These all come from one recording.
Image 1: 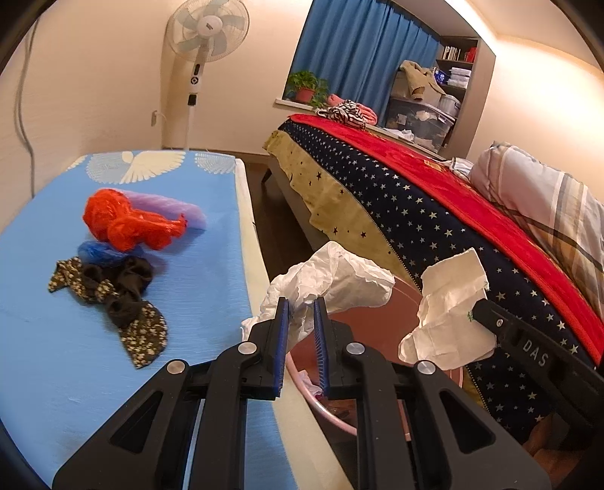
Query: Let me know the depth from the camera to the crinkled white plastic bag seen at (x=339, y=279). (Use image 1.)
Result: 12.7 cm
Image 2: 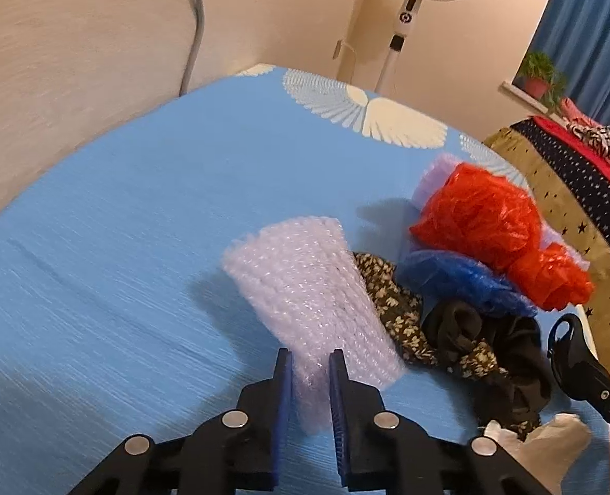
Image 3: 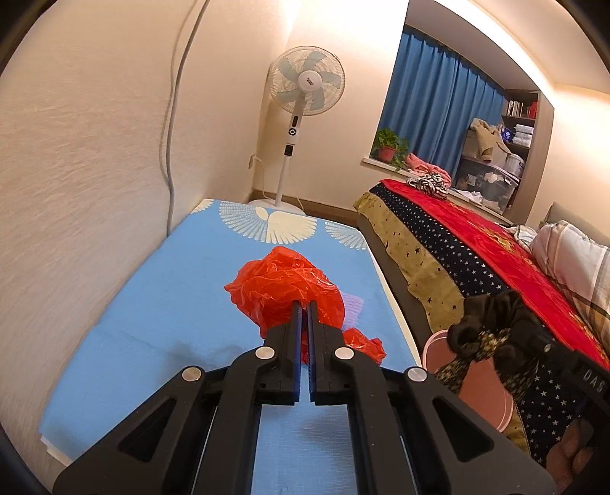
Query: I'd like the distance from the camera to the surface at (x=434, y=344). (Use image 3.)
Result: 38.3 cm
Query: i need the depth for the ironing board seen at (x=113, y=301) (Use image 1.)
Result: 14.2 cm
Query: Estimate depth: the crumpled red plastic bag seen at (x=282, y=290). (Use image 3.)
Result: 12.7 cm
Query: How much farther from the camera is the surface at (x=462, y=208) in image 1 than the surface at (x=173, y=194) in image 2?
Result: 10.6 cm
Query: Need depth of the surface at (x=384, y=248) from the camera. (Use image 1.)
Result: 40.6 cm
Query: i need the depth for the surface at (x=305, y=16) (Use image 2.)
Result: 59.5 cm
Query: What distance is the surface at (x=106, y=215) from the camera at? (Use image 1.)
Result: 15.8 cm
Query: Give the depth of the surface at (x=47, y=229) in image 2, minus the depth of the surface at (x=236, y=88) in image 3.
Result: -45.6 cm
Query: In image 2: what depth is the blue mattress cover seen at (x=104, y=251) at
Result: 14.8 cm
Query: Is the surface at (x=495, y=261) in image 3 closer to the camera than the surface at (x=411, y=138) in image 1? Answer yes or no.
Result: Yes
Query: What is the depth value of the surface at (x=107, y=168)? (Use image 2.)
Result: 19.7 cm
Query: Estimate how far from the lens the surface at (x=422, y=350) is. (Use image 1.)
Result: 17.0 cm
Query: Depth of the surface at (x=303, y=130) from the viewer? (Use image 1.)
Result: 81.3 cm
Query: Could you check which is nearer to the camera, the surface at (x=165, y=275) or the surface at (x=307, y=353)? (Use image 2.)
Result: The surface at (x=307, y=353)
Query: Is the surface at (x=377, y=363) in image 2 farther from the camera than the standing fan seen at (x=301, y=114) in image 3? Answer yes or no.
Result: No
